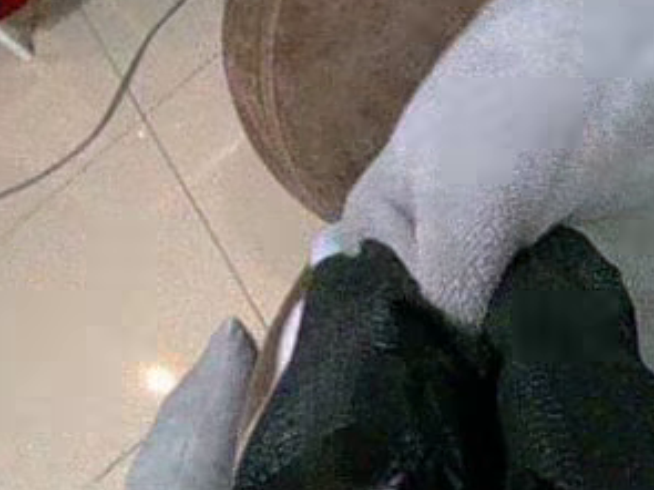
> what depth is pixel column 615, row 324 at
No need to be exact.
3 inches
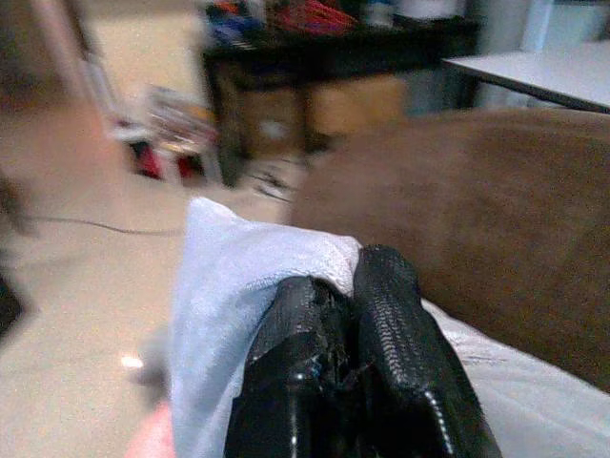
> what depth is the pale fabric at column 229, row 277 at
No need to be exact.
4 inches
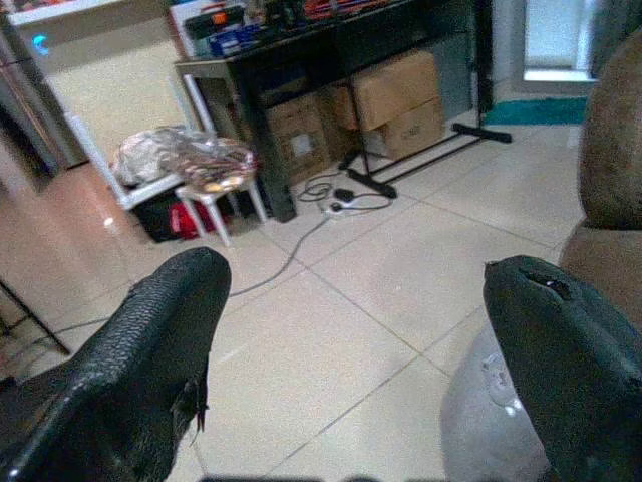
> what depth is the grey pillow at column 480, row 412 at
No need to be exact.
25 inches
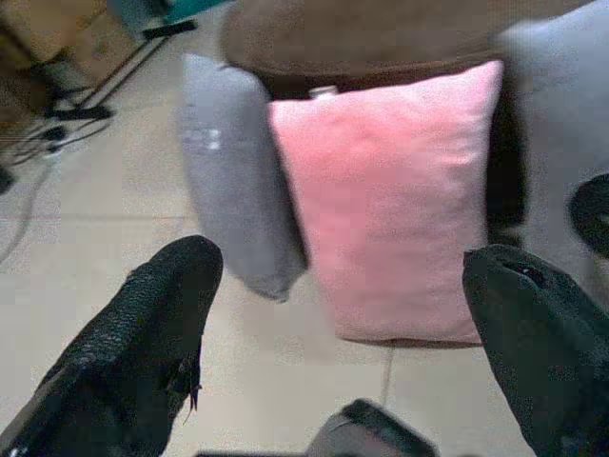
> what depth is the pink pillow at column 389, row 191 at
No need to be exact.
18 inches
